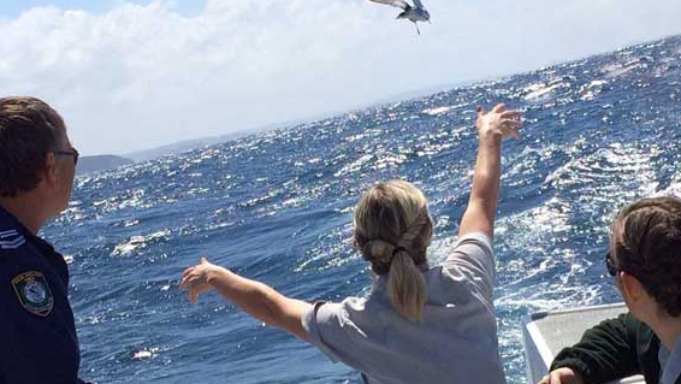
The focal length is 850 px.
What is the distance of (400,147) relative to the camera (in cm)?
3199

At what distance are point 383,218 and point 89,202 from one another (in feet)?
163

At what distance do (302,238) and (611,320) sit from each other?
553 inches

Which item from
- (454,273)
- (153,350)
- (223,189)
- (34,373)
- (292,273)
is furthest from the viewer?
(223,189)

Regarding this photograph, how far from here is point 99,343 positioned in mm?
11990

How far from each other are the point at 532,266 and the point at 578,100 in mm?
23296

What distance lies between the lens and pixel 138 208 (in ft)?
117

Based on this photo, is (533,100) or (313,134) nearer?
(533,100)

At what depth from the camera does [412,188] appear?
240 centimetres

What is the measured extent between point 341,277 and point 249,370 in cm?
348

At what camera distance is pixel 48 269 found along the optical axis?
7.05 feet

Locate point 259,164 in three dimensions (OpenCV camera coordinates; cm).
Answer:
(-428, -146, 4492)

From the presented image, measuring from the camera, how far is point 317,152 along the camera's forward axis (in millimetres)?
41358

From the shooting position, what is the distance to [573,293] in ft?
29.6

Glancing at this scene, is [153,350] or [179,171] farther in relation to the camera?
[179,171]

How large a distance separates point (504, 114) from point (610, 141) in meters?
16.1

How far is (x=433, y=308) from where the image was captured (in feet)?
7.62

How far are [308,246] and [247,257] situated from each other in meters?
1.61

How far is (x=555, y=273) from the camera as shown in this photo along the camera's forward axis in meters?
9.91

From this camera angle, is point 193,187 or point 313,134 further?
point 313,134

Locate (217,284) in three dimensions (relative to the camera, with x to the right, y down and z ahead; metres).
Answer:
(-0.40, 0.30, 2.79)

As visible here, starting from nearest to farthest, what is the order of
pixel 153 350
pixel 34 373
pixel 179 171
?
pixel 34 373
pixel 153 350
pixel 179 171

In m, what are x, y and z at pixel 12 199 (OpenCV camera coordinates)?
(-0.85, 0.02, 2.23)
